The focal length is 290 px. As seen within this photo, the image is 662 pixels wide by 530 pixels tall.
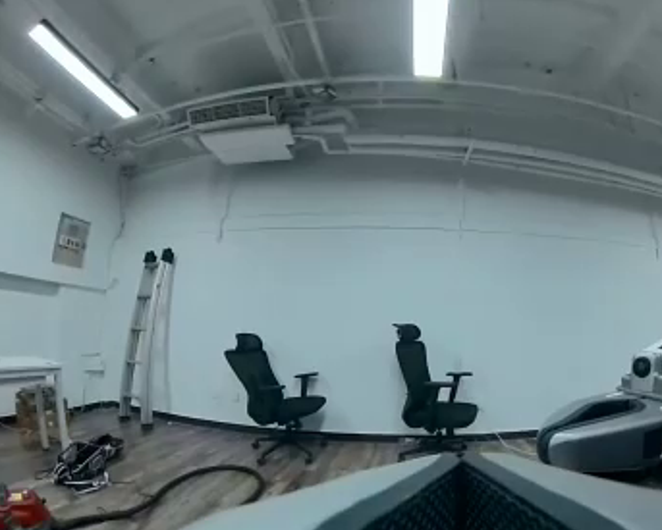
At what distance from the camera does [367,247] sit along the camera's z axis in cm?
295.6

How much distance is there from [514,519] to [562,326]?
120.65 inches

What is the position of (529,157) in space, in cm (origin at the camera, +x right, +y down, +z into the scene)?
(172.5, -109.9, 224.8)

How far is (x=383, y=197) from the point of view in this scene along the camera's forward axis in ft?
9.988

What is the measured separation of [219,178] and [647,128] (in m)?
4.906

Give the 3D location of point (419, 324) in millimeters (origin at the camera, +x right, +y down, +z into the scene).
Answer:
(806, 556, 2619)

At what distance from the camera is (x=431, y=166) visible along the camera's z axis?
117.53 inches

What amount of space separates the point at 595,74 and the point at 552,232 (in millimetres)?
1767

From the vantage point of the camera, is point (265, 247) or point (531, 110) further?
point (265, 247)

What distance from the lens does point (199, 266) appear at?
3480 mm

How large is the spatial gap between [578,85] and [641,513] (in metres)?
3.720

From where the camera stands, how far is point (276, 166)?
11.455 ft

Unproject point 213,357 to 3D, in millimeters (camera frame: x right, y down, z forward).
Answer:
(-1300, 933, 3194)

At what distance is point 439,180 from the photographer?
292.3cm

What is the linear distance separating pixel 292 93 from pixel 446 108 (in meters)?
1.500

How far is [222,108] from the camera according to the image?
2748 mm

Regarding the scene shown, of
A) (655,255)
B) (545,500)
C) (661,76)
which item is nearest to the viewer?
(545,500)

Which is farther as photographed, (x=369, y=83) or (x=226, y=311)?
(x=226, y=311)

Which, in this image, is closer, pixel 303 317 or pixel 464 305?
pixel 464 305

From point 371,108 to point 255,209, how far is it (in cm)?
160.4

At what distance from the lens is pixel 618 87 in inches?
73.98

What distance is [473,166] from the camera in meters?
2.857

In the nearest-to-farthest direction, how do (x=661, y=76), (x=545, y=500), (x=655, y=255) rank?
1. (x=545, y=500)
2. (x=661, y=76)
3. (x=655, y=255)
